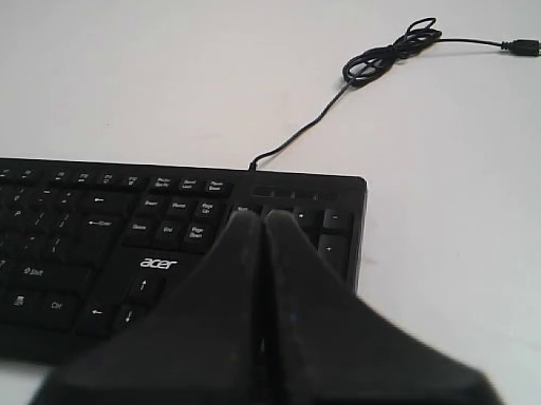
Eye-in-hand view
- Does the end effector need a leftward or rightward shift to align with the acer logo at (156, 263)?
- Confirmed: left.
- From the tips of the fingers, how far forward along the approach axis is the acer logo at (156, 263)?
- About 16.1 cm, forward only.
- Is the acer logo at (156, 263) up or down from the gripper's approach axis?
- Go down.
